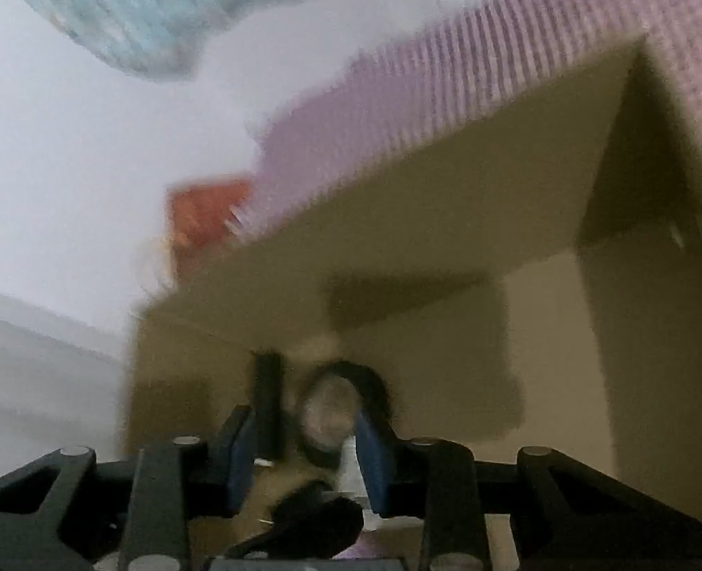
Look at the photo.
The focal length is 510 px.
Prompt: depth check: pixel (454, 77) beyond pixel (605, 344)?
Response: yes

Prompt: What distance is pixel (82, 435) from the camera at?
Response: 1031 mm from the camera.

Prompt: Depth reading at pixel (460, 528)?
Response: Depth: 67 mm.

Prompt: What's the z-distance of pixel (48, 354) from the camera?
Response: It's roughly 977 mm from the lens.

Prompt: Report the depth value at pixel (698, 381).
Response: That's 178 mm.

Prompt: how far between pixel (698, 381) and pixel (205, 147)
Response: Just about 997 mm.

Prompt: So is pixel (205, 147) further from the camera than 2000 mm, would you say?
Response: no

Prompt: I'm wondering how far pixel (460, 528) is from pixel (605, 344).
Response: ~176 mm

